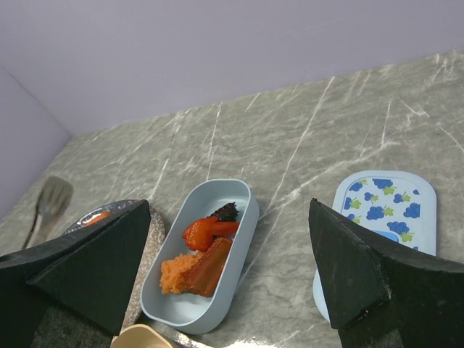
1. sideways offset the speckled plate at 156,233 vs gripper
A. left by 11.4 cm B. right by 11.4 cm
A
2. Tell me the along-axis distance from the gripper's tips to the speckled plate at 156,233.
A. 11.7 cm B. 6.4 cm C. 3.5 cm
A
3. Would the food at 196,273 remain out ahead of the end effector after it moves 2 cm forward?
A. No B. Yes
B
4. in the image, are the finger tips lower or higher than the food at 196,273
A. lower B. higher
B
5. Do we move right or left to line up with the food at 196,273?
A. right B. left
B
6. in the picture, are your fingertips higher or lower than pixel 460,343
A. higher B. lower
A
